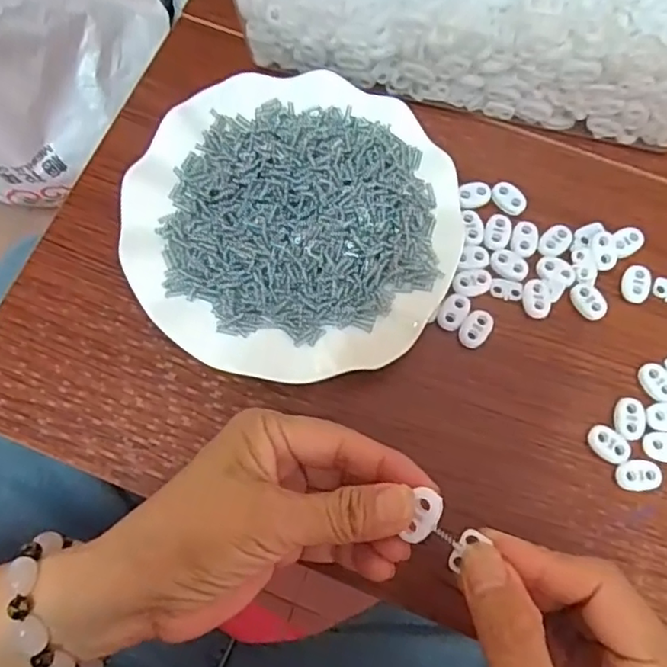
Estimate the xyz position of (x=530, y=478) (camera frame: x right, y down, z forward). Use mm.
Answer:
(103, 75, 316)

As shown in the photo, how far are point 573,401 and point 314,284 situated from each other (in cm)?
15.6

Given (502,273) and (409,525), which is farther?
(502,273)

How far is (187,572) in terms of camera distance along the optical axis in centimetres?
21.6

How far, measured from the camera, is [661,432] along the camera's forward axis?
0.322 m

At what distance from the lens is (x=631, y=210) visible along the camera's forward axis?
36.4 cm

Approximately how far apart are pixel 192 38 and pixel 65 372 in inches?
9.59

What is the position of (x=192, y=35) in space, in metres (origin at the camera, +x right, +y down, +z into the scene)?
(-0.097, -0.204, 0.414)

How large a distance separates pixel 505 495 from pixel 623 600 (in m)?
0.104

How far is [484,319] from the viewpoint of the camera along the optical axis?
1.117 ft

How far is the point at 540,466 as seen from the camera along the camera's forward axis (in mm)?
318

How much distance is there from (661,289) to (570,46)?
0.476 feet

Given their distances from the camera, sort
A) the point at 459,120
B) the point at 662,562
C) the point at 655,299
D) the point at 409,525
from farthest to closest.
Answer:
the point at 459,120 → the point at 655,299 → the point at 662,562 → the point at 409,525

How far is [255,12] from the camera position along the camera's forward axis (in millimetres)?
351

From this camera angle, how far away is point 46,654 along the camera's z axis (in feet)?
0.728

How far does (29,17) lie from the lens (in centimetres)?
67.7

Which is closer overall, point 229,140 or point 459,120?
point 229,140

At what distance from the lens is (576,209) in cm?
36.7

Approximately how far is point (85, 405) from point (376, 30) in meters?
0.267

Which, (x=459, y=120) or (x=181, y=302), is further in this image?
(x=459, y=120)

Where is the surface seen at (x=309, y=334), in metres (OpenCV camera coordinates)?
(-0.013, 0.000, 0.326)

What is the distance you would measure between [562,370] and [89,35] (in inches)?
27.61

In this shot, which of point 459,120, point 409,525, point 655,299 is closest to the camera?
point 409,525
